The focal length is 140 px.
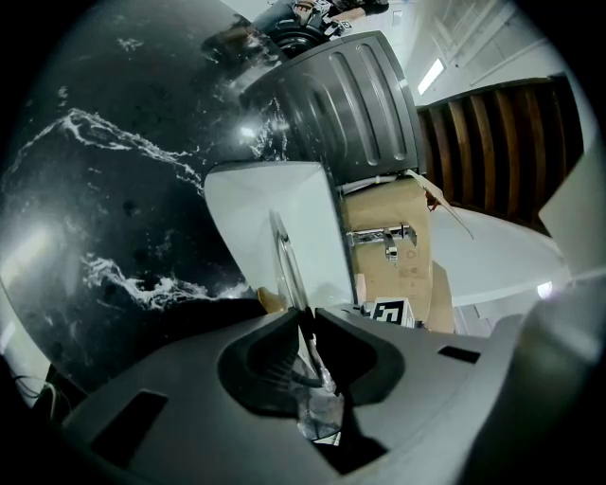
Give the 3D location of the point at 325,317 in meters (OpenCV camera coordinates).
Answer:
(0.014, 0.050, 0.087)

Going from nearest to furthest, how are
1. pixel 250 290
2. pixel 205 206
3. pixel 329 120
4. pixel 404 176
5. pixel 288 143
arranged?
pixel 205 206 → pixel 250 290 → pixel 288 143 → pixel 329 120 → pixel 404 176

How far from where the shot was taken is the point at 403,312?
0.181 m

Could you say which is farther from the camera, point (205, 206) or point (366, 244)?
point (366, 244)

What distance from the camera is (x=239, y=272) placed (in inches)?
2.90

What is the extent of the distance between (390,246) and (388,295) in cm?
31.1

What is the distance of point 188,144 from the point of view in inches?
2.00

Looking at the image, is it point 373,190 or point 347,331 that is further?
point 373,190

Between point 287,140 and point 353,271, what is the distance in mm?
388

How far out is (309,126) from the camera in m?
0.211

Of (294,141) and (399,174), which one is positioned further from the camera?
(399,174)

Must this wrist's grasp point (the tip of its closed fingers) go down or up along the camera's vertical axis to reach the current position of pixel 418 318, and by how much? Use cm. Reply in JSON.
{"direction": "down", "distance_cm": 26.5}

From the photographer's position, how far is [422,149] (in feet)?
1.131

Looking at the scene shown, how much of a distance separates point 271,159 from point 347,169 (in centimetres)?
46.5

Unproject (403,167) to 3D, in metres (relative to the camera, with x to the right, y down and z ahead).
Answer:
(0.352, -0.259, 0.408)

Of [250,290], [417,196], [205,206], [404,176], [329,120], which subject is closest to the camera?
[205,206]

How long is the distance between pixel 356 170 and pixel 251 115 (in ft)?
1.580

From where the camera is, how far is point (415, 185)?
1.193 feet

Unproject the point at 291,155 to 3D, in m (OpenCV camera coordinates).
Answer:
(-0.013, -0.093, 0.142)

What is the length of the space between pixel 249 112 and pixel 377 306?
0.315m

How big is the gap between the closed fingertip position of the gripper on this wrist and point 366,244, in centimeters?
40.9

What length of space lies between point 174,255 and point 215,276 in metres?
0.021

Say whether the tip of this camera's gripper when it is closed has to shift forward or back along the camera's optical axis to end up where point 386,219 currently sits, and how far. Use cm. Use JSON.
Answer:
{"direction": "forward", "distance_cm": 28.9}

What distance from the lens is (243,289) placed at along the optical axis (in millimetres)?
84

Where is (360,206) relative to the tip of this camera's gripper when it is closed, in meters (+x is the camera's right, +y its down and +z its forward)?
(0.181, -0.167, 0.338)

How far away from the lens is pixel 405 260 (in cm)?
40.3

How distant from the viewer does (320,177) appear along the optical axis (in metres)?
0.315
